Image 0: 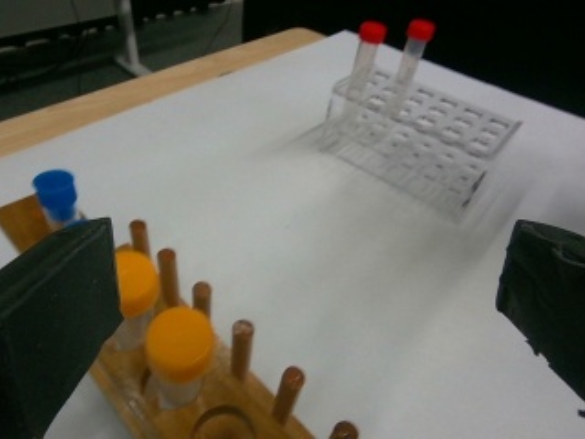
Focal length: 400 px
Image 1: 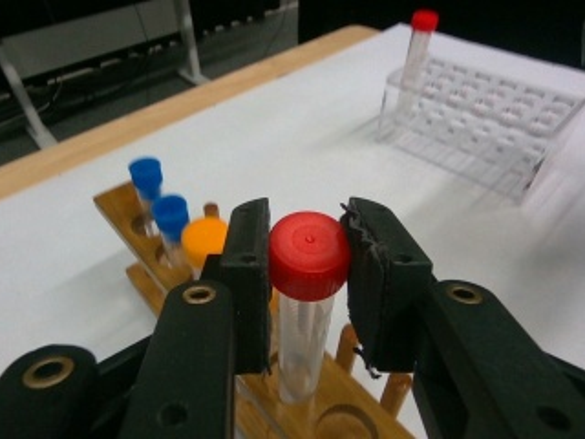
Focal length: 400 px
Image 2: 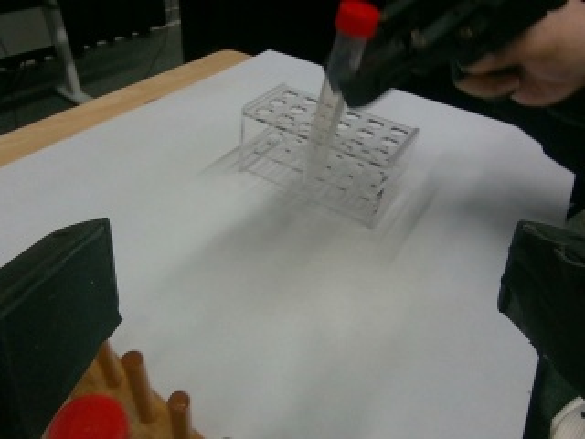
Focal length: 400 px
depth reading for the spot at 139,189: 15.3 inches.
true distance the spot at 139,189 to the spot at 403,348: 11.1 inches.
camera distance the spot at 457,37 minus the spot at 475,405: -1.9 inches.
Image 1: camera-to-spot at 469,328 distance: 2.5 inches.
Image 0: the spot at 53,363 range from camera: 2.5 inches.
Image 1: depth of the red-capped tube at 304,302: 3.6 inches.
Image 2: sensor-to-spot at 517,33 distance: 8.5 inches.
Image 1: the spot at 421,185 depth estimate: 15.0 inches.
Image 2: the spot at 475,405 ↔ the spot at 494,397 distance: 0.6 inches.
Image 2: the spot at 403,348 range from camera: 11.3 inches.
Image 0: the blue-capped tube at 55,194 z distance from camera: 6.4 inches.
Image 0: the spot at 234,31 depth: 91.5 inches.
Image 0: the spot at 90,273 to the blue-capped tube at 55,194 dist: 4.3 inches.
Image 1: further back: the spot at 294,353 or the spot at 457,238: The spot at 457,238.
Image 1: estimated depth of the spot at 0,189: 16.1 inches.
